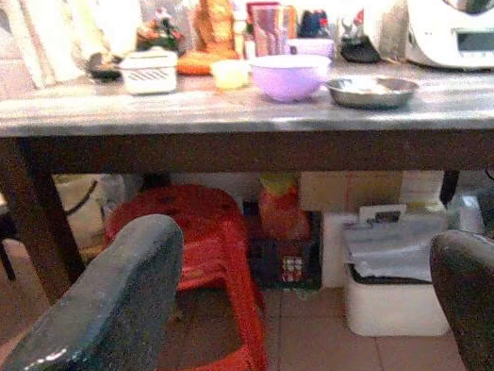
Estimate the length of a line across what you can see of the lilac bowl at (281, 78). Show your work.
True size ≈ 12.3 cm
Edge pixels: (253, 78), (325, 78)
Size in the image = 325 - 253 = 72 px
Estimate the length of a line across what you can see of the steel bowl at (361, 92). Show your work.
True size ≈ 12.8 cm
Edge pixels: (330, 92), (413, 92)
Size in the image = 413 - 330 = 83 px
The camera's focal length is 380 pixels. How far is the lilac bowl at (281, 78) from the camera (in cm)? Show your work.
Distance = focal length * true size / size in the image = 380 * 12.3 / 72 = 64.9 cm
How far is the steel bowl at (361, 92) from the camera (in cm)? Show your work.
Distance = focal length * true size / size in the image = 380 * 12.8 / 83 = 58.6 cm
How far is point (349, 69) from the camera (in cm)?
97.5
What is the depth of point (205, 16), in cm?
102.3
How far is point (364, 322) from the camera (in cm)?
109.5
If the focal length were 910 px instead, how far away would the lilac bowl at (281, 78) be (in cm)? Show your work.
Distance = focal length * true size / size in the image = 910 * 12.3 / 72 = 155.5 cm
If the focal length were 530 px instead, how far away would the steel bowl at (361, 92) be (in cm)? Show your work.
Distance = focal length * true size / size in the image = 530 * 12.8 / 83 = 81.7 cm
